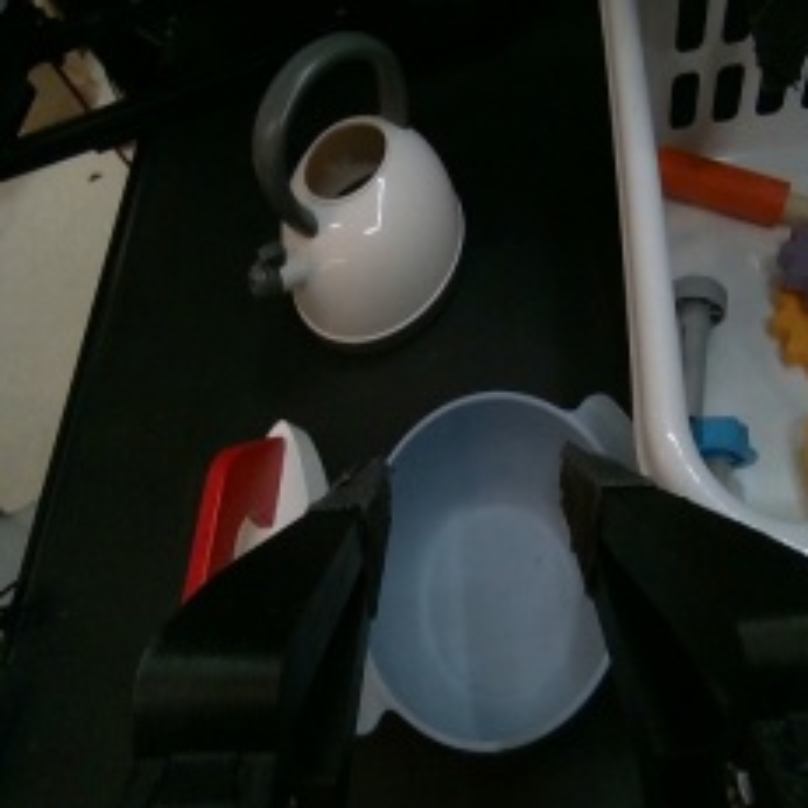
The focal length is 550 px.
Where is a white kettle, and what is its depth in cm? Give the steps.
Location: (372, 236)
Edge pixels: (262, 186), (451, 191)
Apparent size = sqrt((451 - 262)**2 + (191 - 186)**2) = 189 px
Real size ~ 11.5 cm
Depth = focal length * real size / apparent size = 550 * 11.5 / 189 = 33.5 cm
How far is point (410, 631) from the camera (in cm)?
26.2
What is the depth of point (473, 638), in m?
0.262
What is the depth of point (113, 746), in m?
0.278
